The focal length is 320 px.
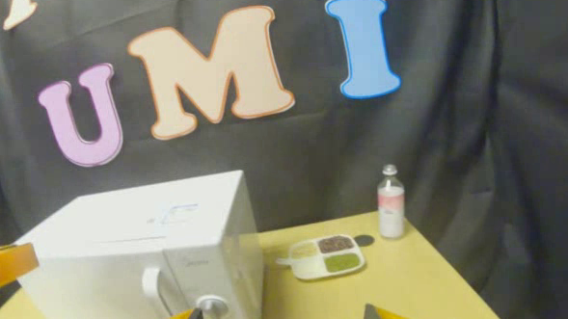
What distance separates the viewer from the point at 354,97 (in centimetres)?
74.5

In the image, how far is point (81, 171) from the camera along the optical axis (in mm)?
761

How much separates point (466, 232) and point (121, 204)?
37.90 inches

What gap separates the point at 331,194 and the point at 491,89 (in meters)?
0.584

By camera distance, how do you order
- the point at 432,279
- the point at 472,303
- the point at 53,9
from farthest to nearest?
the point at 53,9, the point at 432,279, the point at 472,303

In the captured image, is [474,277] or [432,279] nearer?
[432,279]

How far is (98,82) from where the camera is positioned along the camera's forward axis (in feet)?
2.297

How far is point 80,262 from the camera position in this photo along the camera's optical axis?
354mm

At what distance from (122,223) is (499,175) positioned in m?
0.954

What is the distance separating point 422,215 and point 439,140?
0.259m

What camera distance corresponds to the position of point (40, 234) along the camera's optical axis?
0.426m

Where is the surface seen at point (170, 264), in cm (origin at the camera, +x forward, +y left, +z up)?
(35.3, 14.5, -14.9)

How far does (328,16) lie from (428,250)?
66.0 cm

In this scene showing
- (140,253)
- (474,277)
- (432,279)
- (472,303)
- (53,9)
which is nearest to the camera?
(140,253)

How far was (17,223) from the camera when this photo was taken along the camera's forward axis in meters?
0.793

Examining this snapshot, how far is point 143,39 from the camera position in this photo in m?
0.671

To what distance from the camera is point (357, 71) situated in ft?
2.377

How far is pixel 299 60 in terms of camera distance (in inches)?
27.96

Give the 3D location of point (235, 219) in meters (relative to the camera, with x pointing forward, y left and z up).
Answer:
(0.464, 0.074, -0.104)

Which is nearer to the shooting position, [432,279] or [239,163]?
[432,279]

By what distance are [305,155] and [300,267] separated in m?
0.314

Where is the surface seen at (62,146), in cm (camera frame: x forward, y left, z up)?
(73.7, 64.6, 6.1)

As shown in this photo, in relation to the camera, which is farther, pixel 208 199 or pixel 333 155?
pixel 333 155
